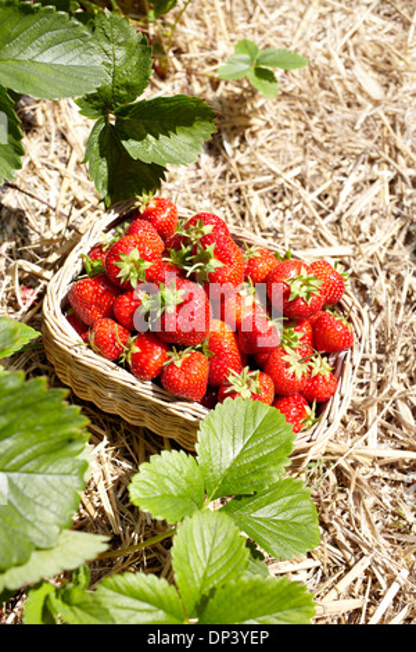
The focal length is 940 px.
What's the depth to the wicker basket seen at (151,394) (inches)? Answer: 28 in.
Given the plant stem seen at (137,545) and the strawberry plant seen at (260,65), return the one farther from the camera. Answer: The strawberry plant.
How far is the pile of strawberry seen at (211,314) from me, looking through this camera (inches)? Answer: 30 in.
